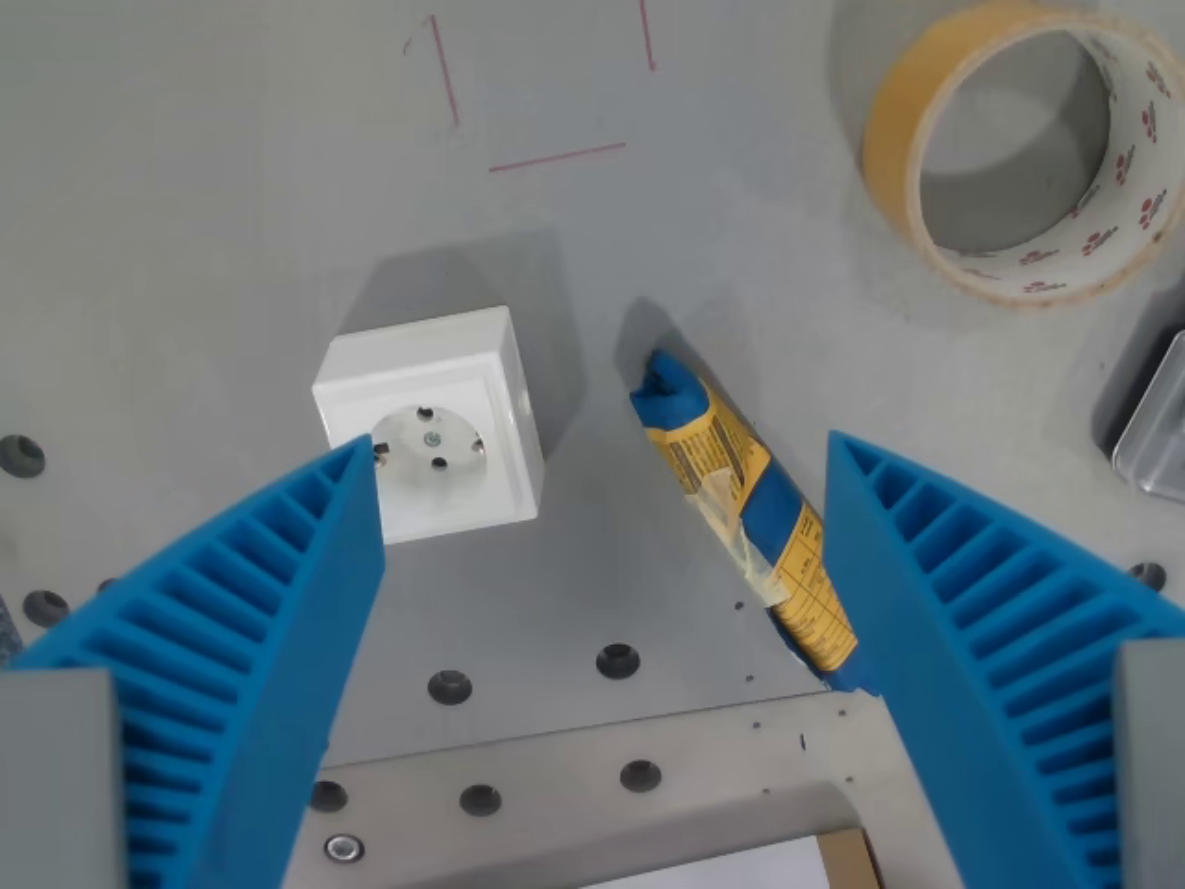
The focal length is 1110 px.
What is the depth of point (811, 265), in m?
0.386
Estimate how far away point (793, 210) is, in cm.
37.7
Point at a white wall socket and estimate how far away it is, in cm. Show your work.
Pixel: (434, 388)
Edges: (409, 324), (447, 532)
Size in the image = √((447 - 409)² + (532 - 324)²) = 211 px
Actual size ≈ 7.2 cm
Distance = focal length · actual size / size in the image = 1110 · 7.2 / 211 = 37.9 cm
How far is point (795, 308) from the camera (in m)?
0.392
